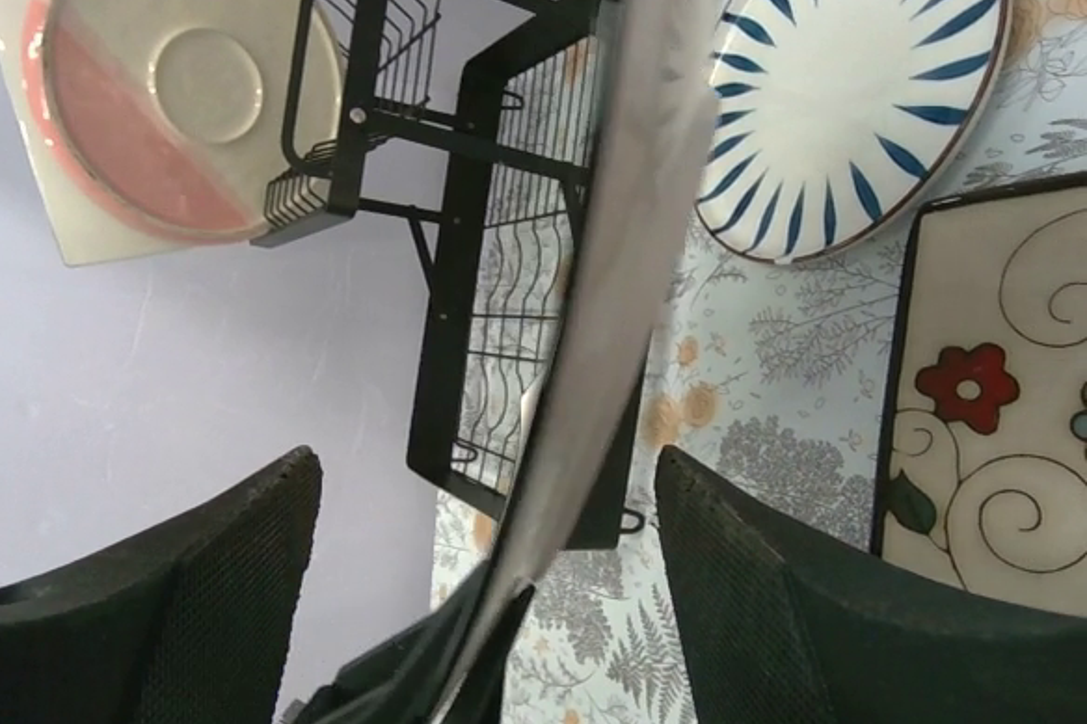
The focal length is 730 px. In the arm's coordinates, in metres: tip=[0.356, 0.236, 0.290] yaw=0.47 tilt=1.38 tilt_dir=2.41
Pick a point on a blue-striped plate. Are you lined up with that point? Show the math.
Blue-striped plate: at (864, 64)
Where the gripper would land if it went straight down: right of the image
Offset right in the image ≈ -0.066 m
Offset up in the image ≈ 0.239 m
Image right, in the arm's axes = (cos(yaw), sin(yaw)) = (cos(0.47), sin(0.47)) = (0.892, 0.453)
Image up, in the arm's axes = (-sin(yaw), cos(yaw)) = (-0.453, 0.892)
Move = offset right · image right + offset up · image up = -0.066 · (0.892, 0.453) + 0.239 · (-0.453, 0.892) = (-0.167, 0.183) m
Target = tip + move = (0.356, 0.236) + (-0.167, 0.183) = (0.189, 0.419) m
Length of the move = √((-0.167)² + 0.183²) = 0.248 m
Lined up (within 0.02 m)? 0.248 ≥ 0.02, so no
